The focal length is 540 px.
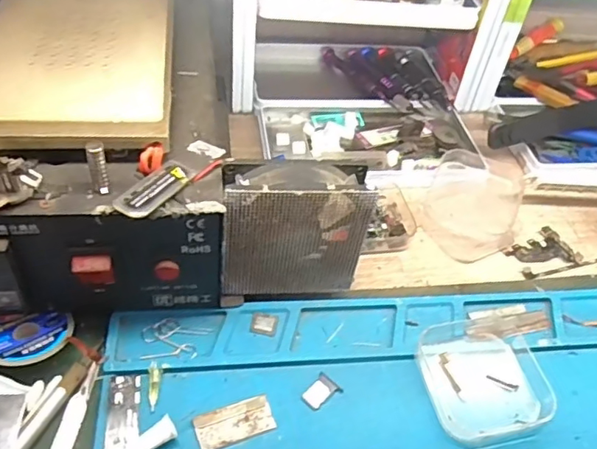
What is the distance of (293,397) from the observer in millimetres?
282

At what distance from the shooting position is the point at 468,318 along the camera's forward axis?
0.329m

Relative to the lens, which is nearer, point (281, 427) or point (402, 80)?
point (281, 427)

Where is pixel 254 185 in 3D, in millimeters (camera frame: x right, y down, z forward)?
(-22, -20, 276)

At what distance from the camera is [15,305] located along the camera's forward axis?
0.274m

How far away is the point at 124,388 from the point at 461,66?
383 mm

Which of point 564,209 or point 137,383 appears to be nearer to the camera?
point 137,383

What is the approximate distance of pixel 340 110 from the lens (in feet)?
1.539

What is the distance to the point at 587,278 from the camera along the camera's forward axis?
0.367 metres

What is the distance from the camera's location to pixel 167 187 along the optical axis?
0.261 meters

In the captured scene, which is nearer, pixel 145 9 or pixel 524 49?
pixel 145 9

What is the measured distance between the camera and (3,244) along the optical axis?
0.249 metres

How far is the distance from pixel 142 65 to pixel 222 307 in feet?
0.474

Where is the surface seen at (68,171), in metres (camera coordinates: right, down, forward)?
(-0.114, -0.026, 0.267)

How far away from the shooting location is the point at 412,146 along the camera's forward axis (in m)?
0.448

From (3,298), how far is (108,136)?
9.7 cm

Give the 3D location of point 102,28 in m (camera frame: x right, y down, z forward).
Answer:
(-0.123, -0.123, 0.337)

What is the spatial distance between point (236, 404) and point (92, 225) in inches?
4.50

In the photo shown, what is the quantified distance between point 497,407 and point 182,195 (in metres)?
0.199

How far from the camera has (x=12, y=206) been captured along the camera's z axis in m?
0.242

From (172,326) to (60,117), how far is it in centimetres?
12.6

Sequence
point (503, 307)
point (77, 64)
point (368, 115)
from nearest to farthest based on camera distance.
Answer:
point (77, 64) → point (503, 307) → point (368, 115)

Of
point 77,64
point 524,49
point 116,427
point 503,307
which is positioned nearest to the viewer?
point 116,427
